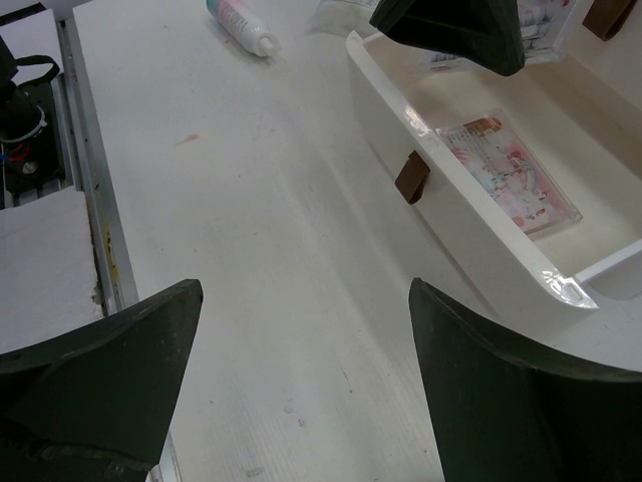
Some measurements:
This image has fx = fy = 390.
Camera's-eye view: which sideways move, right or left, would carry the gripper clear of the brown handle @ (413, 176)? left
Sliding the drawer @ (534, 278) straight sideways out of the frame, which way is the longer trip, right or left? left
